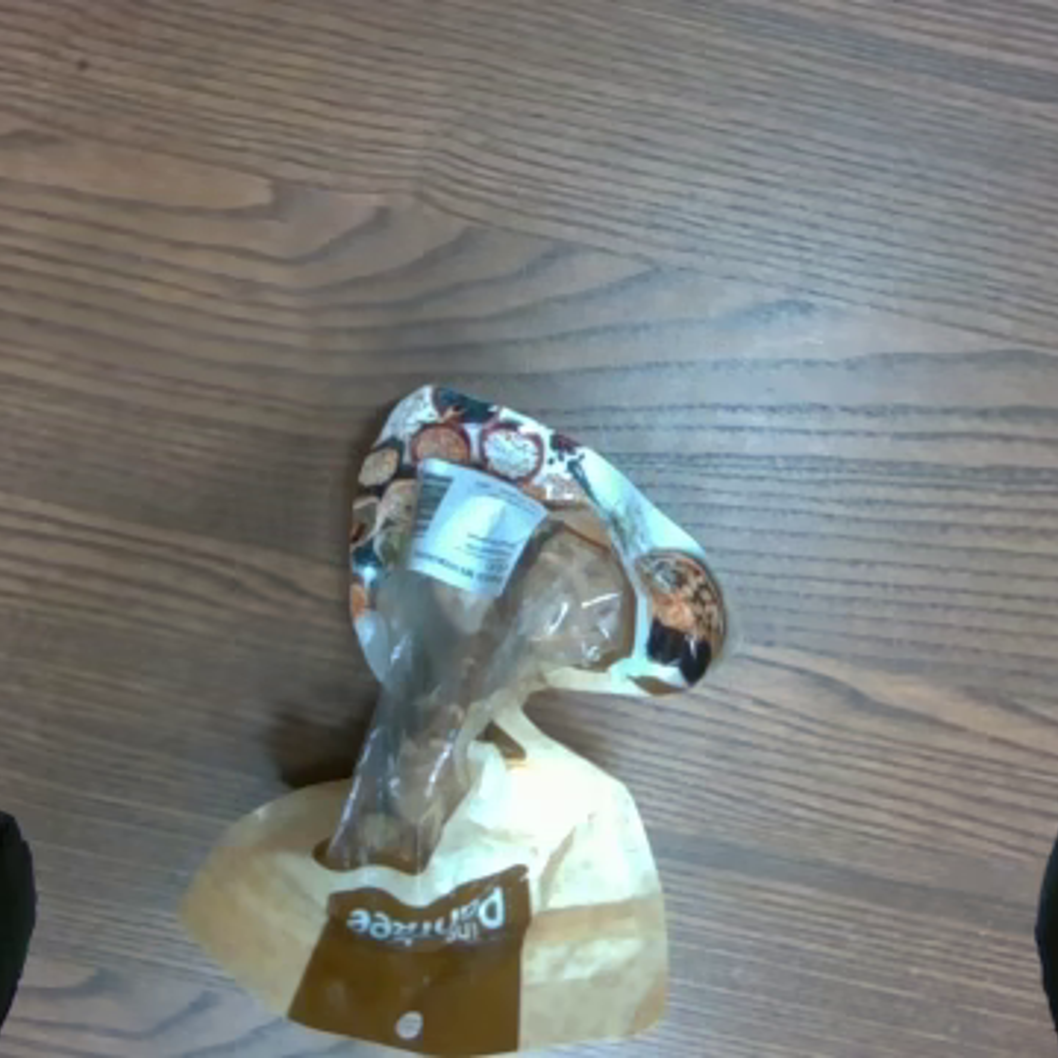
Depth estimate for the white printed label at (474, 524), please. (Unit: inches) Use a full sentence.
Measured from the camera, the white printed label at (474, 524) is 11.4 inches away.
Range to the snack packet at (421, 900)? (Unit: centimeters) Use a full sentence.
Looking through the camera, the snack packet at (421, 900) is about 28.9 centimeters away.
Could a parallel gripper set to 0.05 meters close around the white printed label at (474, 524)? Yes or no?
Yes.
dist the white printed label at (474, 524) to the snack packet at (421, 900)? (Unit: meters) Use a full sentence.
A string stretched from the white printed label at (474, 524) to the snack packet at (421, 900) would measure 0.115 meters.
